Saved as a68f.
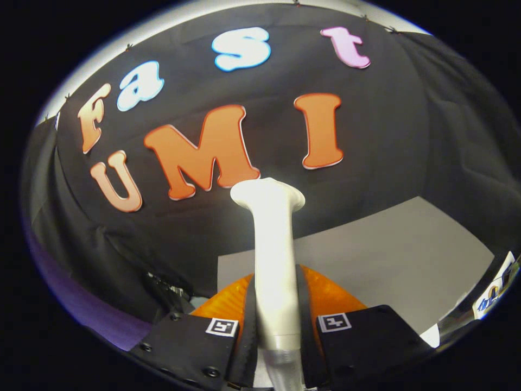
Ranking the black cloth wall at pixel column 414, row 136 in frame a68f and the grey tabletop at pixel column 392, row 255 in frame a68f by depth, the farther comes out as the black cloth wall.
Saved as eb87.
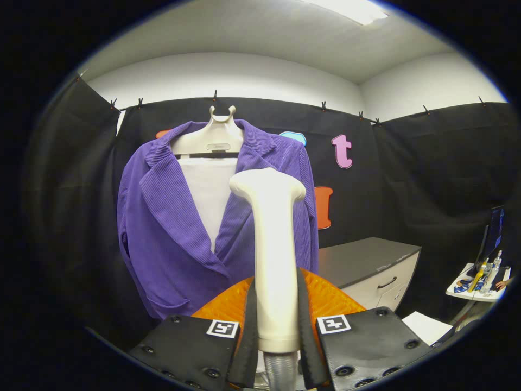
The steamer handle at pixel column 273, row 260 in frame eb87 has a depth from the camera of 11.4 cm.
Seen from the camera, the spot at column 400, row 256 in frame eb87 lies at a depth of 47.2 cm.
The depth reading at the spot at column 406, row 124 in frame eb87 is 97.3 cm.
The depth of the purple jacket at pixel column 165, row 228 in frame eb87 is 27.7 cm.
